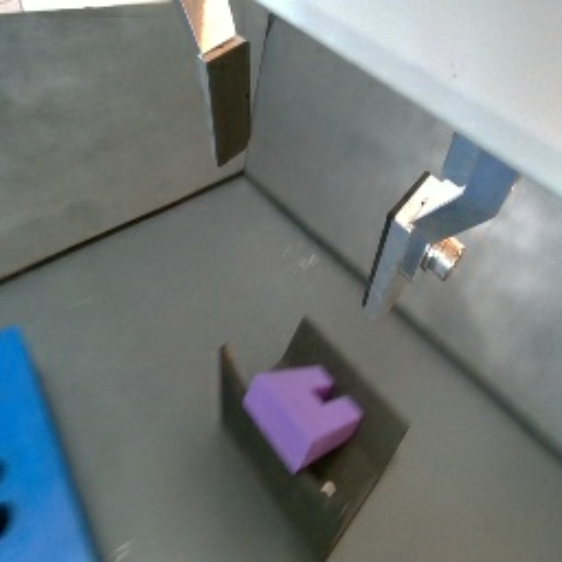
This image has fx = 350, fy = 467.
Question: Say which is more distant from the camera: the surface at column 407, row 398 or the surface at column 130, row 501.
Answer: the surface at column 407, row 398

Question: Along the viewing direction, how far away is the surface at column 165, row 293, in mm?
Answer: 390 millimeters

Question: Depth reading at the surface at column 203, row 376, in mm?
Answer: 331 millimeters

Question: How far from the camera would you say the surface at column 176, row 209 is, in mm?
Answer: 485 millimeters

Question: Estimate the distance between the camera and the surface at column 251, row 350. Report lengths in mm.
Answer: 355 millimeters

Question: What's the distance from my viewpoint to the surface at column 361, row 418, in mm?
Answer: 298 millimeters

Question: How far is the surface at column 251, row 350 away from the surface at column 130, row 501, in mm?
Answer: 148 millimeters

